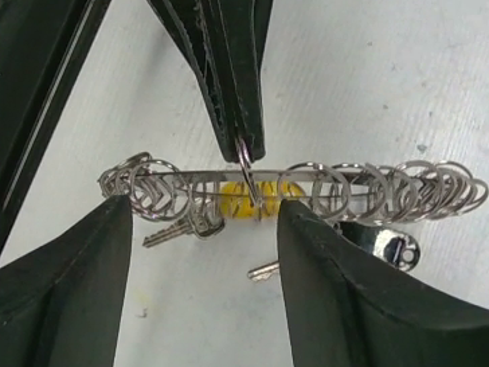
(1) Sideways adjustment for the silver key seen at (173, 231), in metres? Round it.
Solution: left: 0.02 m
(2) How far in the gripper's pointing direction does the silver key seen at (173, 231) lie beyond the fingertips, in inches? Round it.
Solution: 3 in
